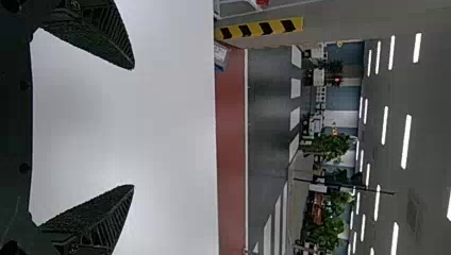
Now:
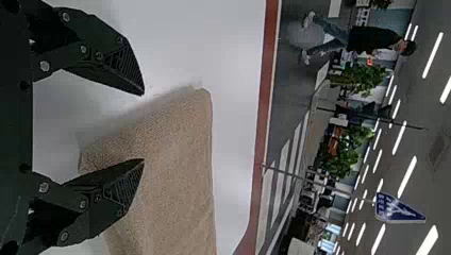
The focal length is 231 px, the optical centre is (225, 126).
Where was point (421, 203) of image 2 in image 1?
out of view
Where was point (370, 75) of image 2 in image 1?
[338, 144]
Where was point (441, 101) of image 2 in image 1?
[403, 167]
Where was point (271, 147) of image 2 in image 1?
[252, 228]
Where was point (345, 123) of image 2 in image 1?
[324, 189]
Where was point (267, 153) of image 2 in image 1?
[248, 235]
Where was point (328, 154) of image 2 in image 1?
[313, 224]
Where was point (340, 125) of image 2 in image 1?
[320, 192]
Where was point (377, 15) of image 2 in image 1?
[333, 91]
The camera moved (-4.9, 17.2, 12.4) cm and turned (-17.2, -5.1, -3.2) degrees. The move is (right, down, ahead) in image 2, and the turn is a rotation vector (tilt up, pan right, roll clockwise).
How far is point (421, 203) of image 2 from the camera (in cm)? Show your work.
Match in image 1: out of view, so can't triangulate
Depth by eye: about 464.5 cm
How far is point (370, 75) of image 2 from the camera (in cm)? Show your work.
Match in image 1: (338, 144)
Lens distortion: small
With the camera's turn undone = (338, 144) rotated by (17.2, 5.1, 3.2) degrees = (368, 80)
Parallax in y = 80 - 75 = 5 px, too small to triangulate
Depth by eye: about 820.6 cm
